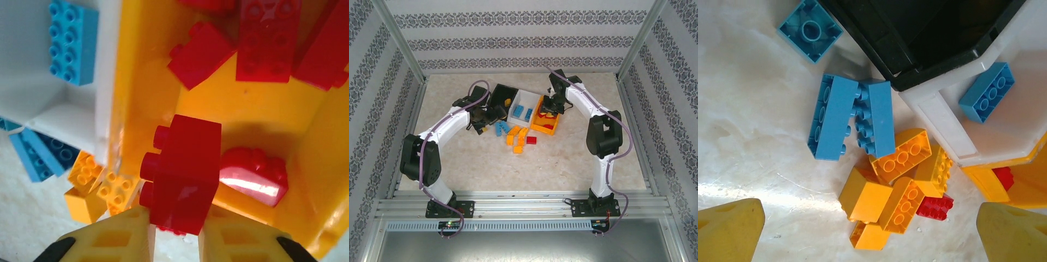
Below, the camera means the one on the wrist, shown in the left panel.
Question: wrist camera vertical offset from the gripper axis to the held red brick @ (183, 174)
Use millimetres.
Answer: Up: 32 mm.

